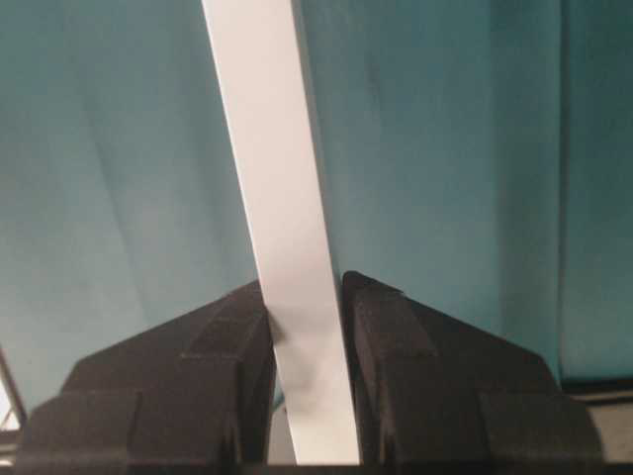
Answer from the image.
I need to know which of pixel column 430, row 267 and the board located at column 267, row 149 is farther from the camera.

pixel column 430, row 267

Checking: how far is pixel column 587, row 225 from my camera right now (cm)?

47.1cm

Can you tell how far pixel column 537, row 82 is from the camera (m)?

0.439m

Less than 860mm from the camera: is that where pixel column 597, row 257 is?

yes

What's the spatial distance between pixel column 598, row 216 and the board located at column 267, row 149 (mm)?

414mm

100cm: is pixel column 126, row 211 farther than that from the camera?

no

